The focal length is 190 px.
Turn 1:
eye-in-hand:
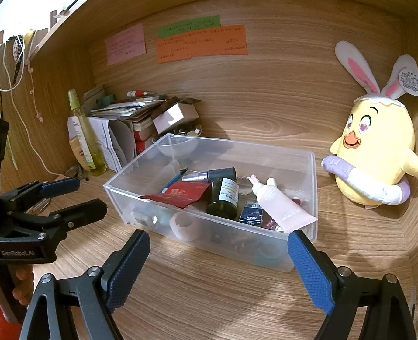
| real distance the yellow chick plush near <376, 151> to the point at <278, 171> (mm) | 160 |
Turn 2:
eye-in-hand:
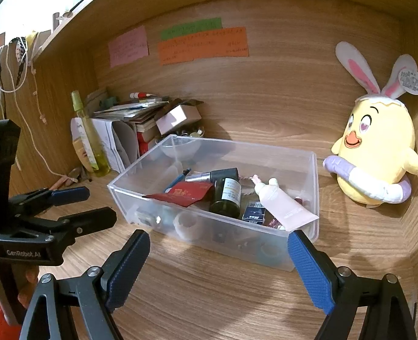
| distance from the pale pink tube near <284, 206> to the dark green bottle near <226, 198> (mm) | 75 |
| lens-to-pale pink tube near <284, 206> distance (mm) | 187 |
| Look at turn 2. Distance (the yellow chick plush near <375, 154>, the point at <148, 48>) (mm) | 504 |
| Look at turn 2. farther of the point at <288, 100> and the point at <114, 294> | point at <288, 100> |
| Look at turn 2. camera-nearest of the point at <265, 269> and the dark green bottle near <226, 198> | point at <265, 269> |
